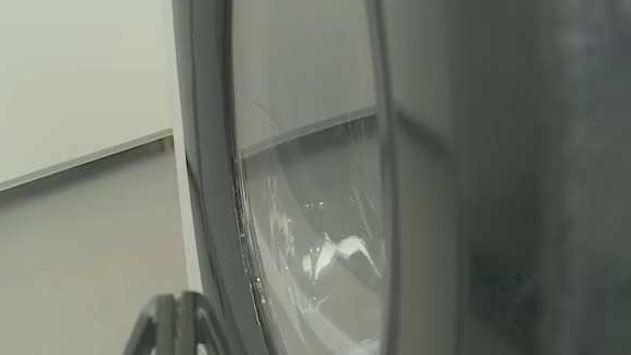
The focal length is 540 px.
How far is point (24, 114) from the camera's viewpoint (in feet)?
3.633

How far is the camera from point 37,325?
2.681 feet

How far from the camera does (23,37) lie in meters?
1.049

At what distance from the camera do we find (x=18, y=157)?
1125 mm

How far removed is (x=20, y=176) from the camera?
1.138 meters

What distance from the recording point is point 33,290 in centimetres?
89.6

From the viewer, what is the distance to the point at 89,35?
1.158 metres

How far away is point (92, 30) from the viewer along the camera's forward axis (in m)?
1.159
